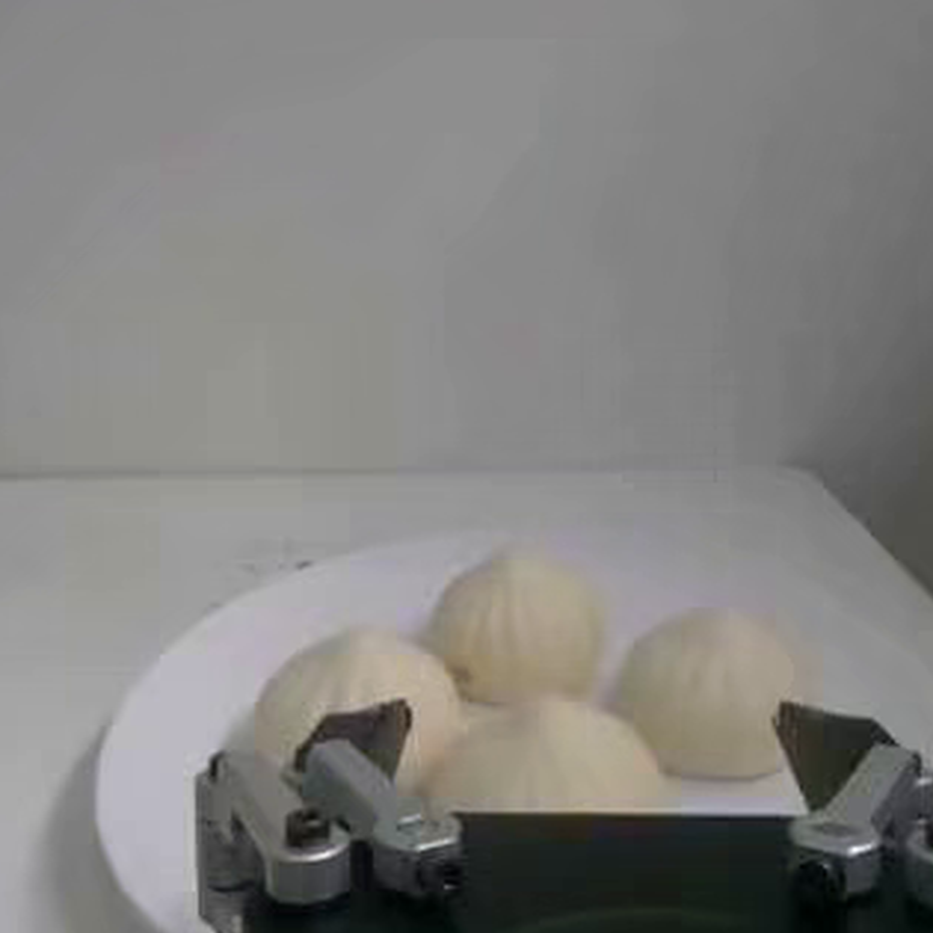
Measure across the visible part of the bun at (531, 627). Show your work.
True span ≈ 7.7 cm
Opposite edges: (427, 627), (605, 627)
Span in pixels = 605 - 427 = 178 px
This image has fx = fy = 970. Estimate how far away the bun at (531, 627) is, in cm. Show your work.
Depth = focal length × true span / span in pixels = 970 × 7.7 / 178 = 42.0 cm
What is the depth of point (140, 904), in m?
0.28
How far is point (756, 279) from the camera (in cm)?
67.6
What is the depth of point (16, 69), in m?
0.57
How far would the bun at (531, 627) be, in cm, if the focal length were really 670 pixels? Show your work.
Depth = focal length × true span / span in pixels = 670 × 7.7 / 178 = 29.0 cm
